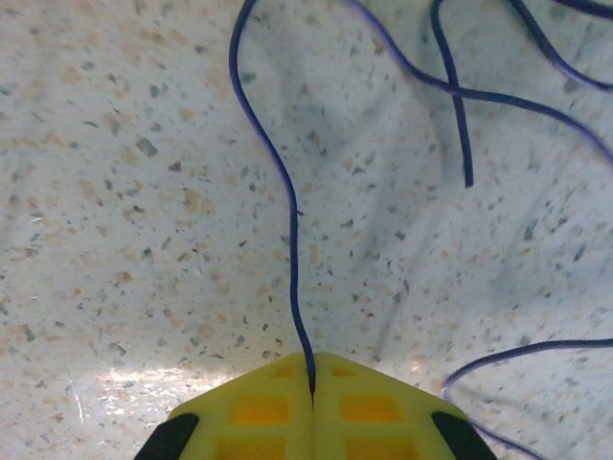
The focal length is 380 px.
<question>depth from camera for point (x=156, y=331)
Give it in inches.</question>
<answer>3.8 inches from the camera.</answer>
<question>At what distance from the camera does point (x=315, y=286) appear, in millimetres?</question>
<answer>I'd estimate 97 millimetres.</answer>
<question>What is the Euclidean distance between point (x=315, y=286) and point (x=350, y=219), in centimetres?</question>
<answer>Approximately 1.9 centimetres.</answer>
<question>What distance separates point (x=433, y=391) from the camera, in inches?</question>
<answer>Maybe 4.2 inches.</answer>
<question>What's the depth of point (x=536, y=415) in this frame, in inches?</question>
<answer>Roughly 4.3 inches from the viewpoint.</answer>
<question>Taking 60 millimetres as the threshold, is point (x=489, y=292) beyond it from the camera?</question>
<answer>Yes</answer>
